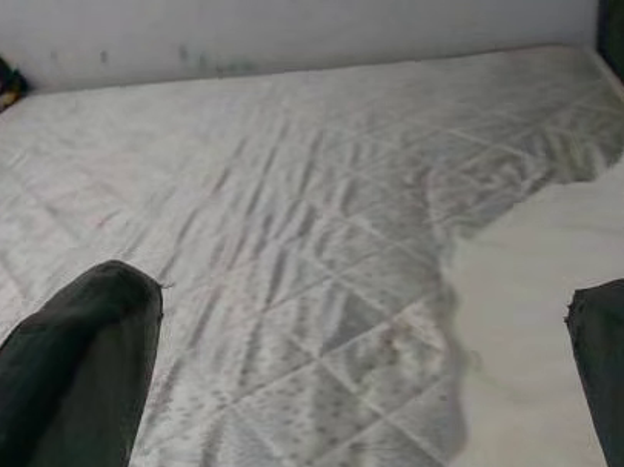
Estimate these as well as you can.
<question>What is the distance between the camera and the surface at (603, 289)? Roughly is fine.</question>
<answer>It's 4 in away.</answer>
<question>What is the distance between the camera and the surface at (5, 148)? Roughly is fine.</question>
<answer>It's 48 in away.</answer>
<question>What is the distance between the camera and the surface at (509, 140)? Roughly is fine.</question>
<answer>It's 37 in away.</answer>
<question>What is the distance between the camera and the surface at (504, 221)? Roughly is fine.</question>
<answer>It's 23 in away.</answer>
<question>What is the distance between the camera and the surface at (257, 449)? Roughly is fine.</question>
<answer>It's 21 in away.</answer>
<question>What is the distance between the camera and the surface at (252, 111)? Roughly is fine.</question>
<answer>It's 47 in away.</answer>
